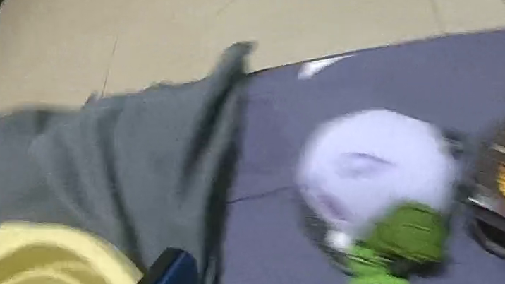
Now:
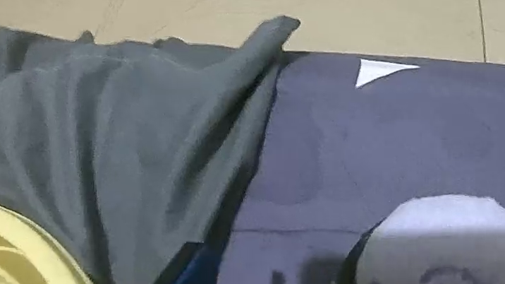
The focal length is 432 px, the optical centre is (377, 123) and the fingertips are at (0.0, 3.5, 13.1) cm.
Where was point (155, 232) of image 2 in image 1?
[171, 211]
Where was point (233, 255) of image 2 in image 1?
[234, 219]
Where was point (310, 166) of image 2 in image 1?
[279, 142]
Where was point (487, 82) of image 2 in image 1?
[415, 52]
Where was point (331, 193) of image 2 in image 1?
[300, 157]
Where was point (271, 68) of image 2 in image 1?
[235, 83]
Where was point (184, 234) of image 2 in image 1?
[192, 206]
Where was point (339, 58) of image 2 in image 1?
[289, 66]
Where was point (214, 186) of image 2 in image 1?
[208, 172]
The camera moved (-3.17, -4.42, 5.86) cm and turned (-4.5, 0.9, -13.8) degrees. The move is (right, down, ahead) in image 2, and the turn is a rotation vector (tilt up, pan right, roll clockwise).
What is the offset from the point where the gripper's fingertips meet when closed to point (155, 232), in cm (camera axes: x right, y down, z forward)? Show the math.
In image 1: (171, 211)
Lens distortion: too large to triangulate
Depth by eye ≈ 16.7 cm
Right of the camera ≈ -9.7 cm
Down from the camera ≈ 4.8 cm
Offset = (right, down, depth) - fingertips = (-9.7, 4.8, 16.7) - (0.0, 3.5, 13.1) = (-9.7, 1.3, 3.6) cm
Would the fingertips close on that exact spot? no
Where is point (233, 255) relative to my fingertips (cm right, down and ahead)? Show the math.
In image 1: (234, 219)
Lens distortion: large, but it mostly cancels out here
Without the rotation = (234, 219) rotated by (4.5, -0.9, 13.8) degrees = (213, 147)
Parallax in y = 147 - 255 = -108 px
Pixels from centre = 147 - 123 = 24 px
Depth = (focal length × move down - pixels from centre × move ahead) / parallax = (432 × (-4.42) - 24 × 5.86) / (-108) = (-1909.44 - 140.64) / (-108) = -2050.08 / (-108) = 19.0 cm
Right of the camera ≈ -6.8 cm
Down from the camera ≈ 6.2 cm
Offset = (right, down, depth) - fingertips = (-6.8, 6.2, 19.0) - (0.0, 3.5, 13.1) = (-6.8, 2.7, 5.9) cm
Would the fingertips close on that exact spot? no
